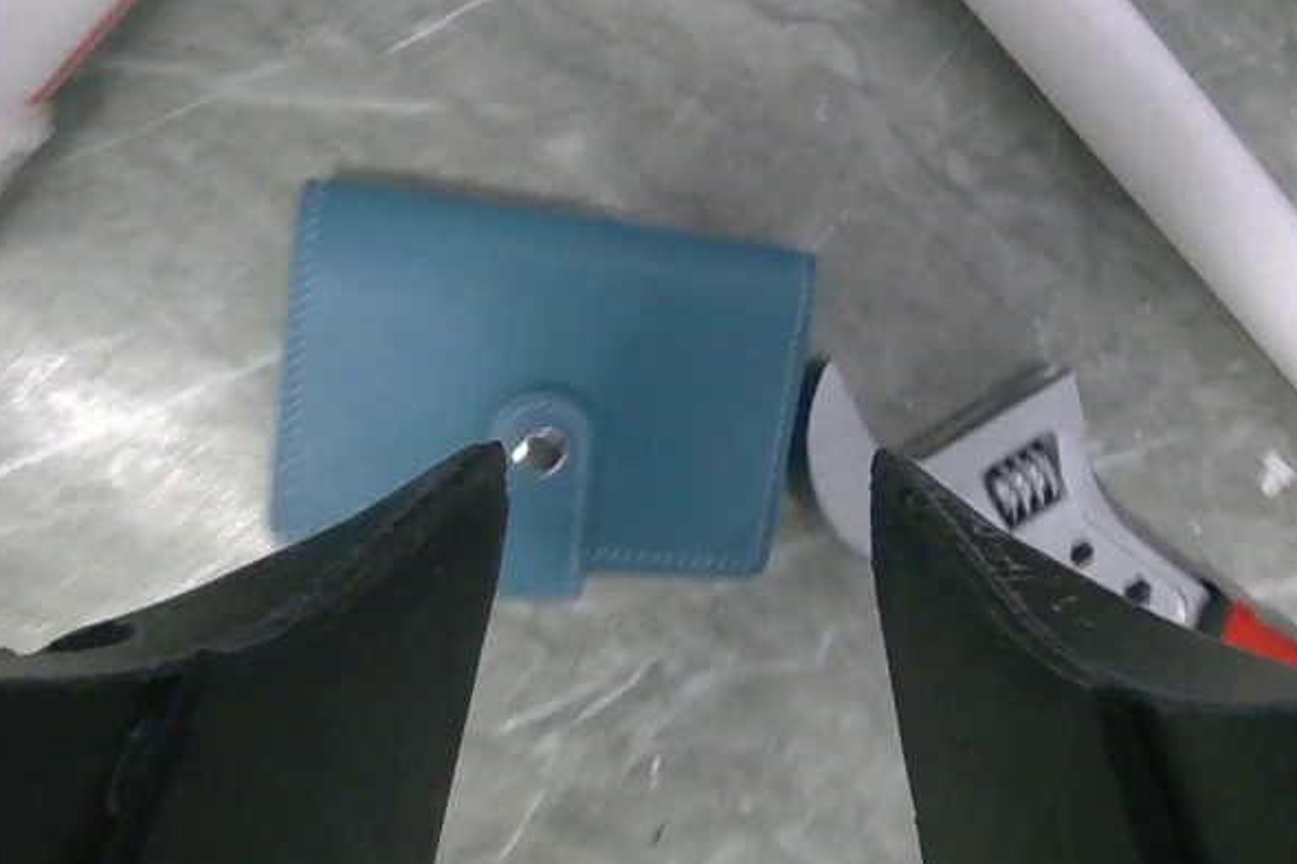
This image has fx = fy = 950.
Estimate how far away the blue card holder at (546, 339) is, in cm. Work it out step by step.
Real span ≈ 10.3 cm
Edges: (285, 359), (788, 439)
Span in pixels = √((788 − 285)² + (439 − 359)²) = 509 px
Depth = focal length × real span / span in pixels = 950 × 10.3 / 509 = 19.2 cm
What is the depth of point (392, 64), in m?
0.20
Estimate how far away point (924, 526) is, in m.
0.11
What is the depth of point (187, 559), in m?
0.20
